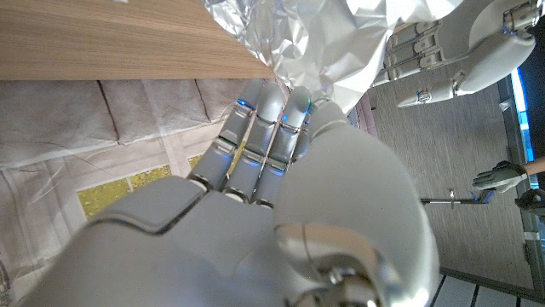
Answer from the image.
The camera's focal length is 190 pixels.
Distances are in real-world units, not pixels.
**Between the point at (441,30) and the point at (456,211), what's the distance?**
Around 6.0 ft

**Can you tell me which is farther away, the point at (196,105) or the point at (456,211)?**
The point at (456,211)

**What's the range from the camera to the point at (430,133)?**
Around 5.0 ft

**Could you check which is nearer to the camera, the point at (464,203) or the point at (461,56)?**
The point at (461,56)

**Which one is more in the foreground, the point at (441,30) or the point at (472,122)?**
The point at (441,30)

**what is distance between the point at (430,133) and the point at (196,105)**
Around 5.9 ft

